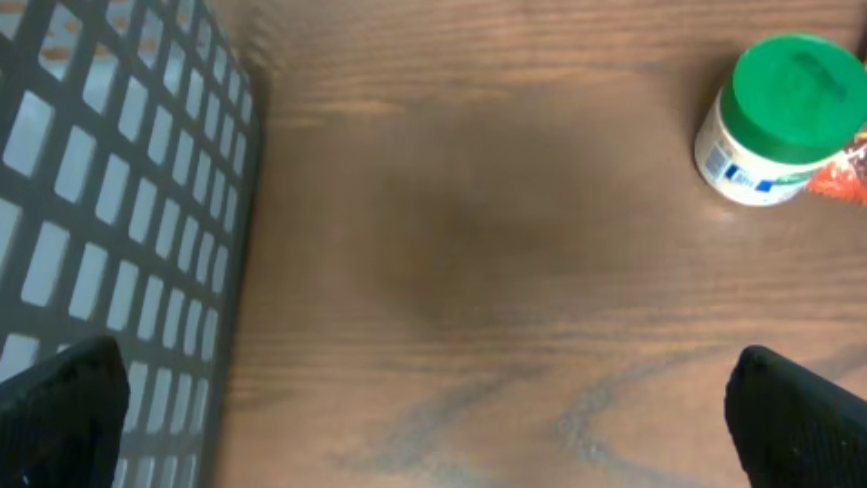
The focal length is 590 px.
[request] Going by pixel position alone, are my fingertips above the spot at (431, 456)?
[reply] Yes.
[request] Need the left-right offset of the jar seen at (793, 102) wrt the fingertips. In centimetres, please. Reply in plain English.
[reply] For the fingers to line up with the jar seen at (793, 102), the hand should shift 17.4 centimetres right.
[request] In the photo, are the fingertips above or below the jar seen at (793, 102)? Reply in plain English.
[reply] In the photo, the fingertips are below the jar seen at (793, 102).
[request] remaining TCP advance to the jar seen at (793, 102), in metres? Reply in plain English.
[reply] The remaining forward travel before the fingers are even with the jar seen at (793, 102) is 0.202 metres.
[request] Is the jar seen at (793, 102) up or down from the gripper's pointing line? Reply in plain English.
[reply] In gripper coordinates, pointing straight at the jar seen at (793, 102) requires the gripper to move down.
